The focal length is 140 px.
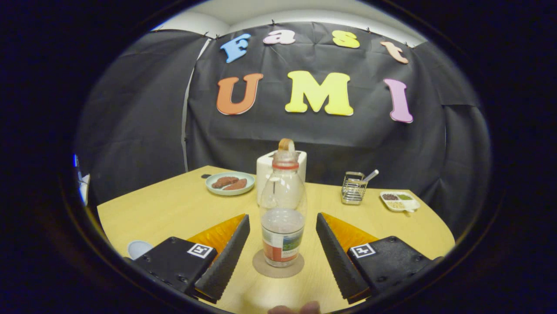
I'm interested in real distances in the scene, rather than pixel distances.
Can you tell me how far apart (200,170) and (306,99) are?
2.356ft

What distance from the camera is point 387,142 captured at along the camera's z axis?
54.7 cm

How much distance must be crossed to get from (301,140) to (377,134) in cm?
37.3

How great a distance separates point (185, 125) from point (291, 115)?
0.807 metres

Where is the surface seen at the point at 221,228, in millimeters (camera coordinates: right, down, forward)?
(-55, 67, 105)

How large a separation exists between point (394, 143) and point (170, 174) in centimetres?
139.7

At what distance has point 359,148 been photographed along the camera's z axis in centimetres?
59.1

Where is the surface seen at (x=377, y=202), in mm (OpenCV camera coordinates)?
(313, 151, 384)

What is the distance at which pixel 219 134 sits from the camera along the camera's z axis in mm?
790

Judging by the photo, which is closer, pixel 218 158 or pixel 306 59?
pixel 306 59

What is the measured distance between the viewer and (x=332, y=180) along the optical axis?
2.135 feet

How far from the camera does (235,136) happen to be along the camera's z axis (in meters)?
0.758

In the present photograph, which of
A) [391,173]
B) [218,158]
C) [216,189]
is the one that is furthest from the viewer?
[218,158]

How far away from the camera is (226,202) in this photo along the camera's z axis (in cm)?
41.4

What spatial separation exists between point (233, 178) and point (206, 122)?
55.1 cm

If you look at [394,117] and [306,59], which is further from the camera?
[306,59]

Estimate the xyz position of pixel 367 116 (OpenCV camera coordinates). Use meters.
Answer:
(0.398, -0.250, 0.556)

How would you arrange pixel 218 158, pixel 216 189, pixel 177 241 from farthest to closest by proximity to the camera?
1. pixel 218 158
2. pixel 216 189
3. pixel 177 241

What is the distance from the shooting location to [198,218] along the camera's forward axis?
0.317m

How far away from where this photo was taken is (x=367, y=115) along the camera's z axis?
556mm

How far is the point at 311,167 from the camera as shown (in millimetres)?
667

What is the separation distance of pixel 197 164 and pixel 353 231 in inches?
41.29
